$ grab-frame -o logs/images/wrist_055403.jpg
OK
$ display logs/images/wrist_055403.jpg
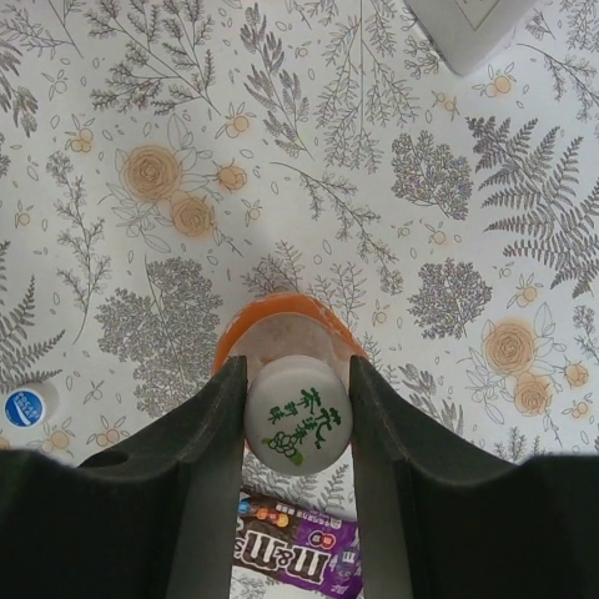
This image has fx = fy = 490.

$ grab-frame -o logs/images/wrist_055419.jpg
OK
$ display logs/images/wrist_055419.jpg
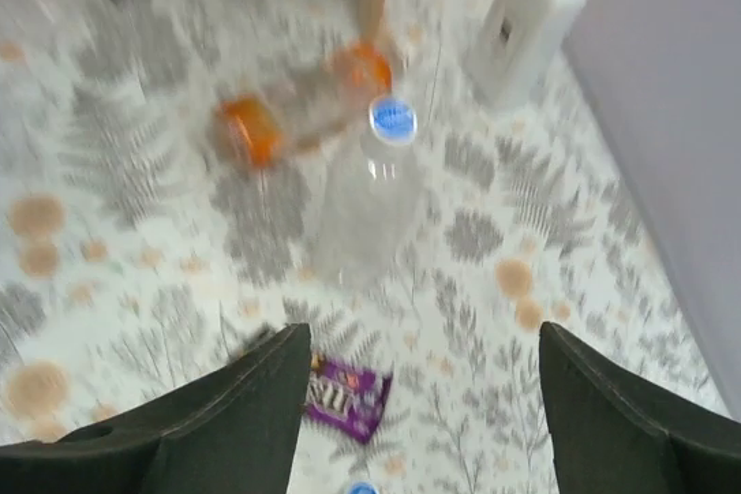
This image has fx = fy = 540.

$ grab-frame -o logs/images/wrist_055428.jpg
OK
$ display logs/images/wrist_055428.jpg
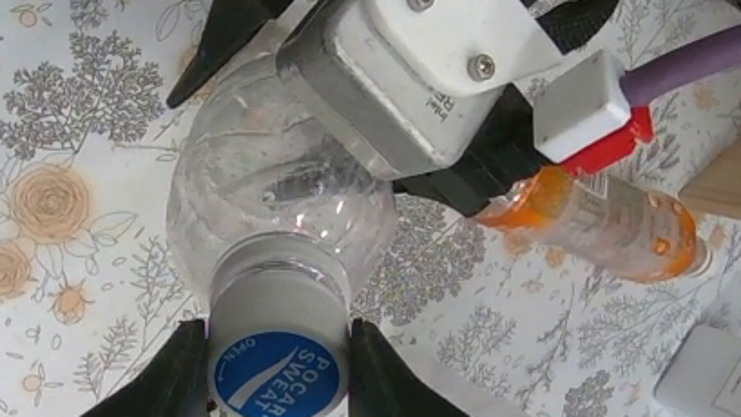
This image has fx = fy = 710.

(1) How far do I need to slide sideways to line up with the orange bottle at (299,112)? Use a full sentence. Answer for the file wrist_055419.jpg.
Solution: The left/right displacement of the orange bottle at (299,112) relative to the tool tip is 4.7 in left.
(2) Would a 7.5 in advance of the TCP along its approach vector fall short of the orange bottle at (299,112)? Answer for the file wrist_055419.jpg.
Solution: yep
